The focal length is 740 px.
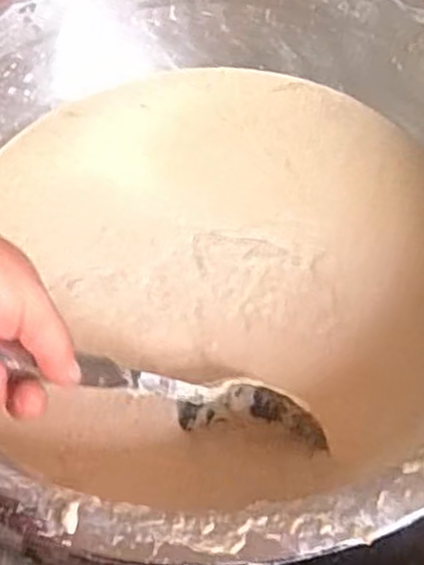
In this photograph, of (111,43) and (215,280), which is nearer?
(215,280)

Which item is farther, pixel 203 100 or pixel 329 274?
pixel 203 100

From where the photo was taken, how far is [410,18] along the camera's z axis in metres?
0.646

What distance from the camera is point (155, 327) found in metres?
0.599

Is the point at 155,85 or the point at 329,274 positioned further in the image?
the point at 155,85

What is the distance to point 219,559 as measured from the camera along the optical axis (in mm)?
394

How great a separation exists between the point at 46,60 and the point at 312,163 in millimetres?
280

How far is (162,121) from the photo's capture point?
2.397 ft

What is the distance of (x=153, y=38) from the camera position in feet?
2.444

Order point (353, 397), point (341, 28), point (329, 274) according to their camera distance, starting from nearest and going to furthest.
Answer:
point (353, 397) < point (329, 274) < point (341, 28)

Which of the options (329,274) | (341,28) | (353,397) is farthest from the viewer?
(341,28)

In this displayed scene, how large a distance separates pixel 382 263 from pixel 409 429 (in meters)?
0.144

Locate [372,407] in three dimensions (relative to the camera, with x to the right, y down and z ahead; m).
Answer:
(0.116, 0.089, 0.555)

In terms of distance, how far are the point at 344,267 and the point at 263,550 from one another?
0.937 feet

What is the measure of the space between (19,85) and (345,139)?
321 millimetres

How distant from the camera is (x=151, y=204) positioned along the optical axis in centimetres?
67.0

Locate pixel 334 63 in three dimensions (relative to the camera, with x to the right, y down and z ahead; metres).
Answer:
(0.122, -0.220, 0.726)

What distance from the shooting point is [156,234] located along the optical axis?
25.55 inches

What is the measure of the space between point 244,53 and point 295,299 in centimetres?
29.7

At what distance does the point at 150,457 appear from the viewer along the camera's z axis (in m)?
0.557

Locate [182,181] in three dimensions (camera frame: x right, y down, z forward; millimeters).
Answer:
(-28, -96, 691)

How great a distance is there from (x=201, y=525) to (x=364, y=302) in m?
0.263

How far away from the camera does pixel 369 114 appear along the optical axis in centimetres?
72.5
